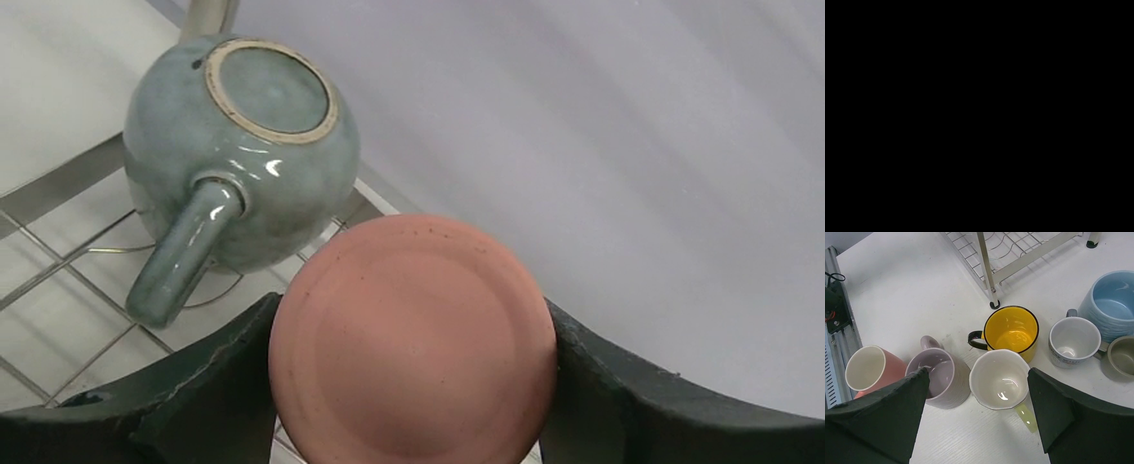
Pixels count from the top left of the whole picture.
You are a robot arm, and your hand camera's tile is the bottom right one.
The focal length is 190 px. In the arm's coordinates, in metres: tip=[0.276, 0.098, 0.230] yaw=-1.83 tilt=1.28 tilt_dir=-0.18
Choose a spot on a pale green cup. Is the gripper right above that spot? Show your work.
Pale green cup: pixel (1000, 379)
Spot straight below the gripper: (1007, 402)
Offset right in the picture ≈ -0.011 m
Offset up in the picture ≈ 0.041 m
Picture right, in the arm's axes = (cos(yaw), sin(yaw)) = (cos(-1.83), sin(-1.83)) = (-0.256, -0.967)
Picture up, in the arm's axes = (-sin(yaw), cos(yaw)) = (0.967, -0.256)
Move = offset right * picture right + offset up * picture up = -0.011 * (-0.256, -0.967) + 0.041 * (0.967, -0.256) = (0.042, 0.000) m
Target = tip + move = (0.276, 0.098) + (0.042, 0.000) = (0.318, 0.098) m
Distance to move = sqrt(0.042^2 + 0.000^2) = 0.042 m
Lined up (within 0.02 m)? 0.042 >= 0.02, so no
